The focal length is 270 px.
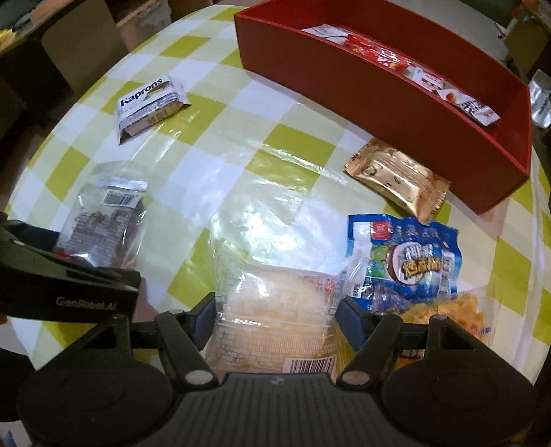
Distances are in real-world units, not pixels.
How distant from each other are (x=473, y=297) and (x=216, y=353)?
16.0 cm

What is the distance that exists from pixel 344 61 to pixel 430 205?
0.12 m

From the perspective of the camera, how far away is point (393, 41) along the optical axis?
0.26 metres

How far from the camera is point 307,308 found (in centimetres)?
11.5

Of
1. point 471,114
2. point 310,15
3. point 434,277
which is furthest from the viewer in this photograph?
point 310,15

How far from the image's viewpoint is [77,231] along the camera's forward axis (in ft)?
0.55

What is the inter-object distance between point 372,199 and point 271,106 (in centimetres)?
12.4

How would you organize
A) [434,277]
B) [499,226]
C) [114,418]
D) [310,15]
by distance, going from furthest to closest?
[310,15] > [499,226] > [434,277] > [114,418]

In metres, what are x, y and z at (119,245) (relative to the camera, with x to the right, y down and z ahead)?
(-0.116, 0.015, 0.174)

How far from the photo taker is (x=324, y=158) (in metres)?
0.20

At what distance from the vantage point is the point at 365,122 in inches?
8.08

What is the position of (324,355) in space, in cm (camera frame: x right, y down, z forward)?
(2.2, 5.9, 10.8)

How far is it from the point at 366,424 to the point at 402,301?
0.13m

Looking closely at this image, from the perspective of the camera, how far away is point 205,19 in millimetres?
319

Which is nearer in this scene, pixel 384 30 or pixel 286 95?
pixel 286 95

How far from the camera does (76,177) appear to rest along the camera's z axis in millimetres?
216

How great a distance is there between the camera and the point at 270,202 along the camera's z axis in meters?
0.19

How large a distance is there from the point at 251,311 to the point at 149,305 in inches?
3.89

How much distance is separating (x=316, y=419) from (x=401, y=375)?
24 millimetres

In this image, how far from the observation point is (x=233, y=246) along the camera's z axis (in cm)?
18.2

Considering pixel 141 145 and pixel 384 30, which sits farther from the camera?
pixel 384 30

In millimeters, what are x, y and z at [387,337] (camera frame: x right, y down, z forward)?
(34, 34, 70)
